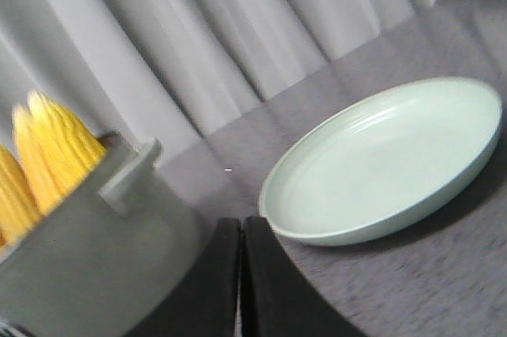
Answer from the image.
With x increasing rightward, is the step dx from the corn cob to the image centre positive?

Yes

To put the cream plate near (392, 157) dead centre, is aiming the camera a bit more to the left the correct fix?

No

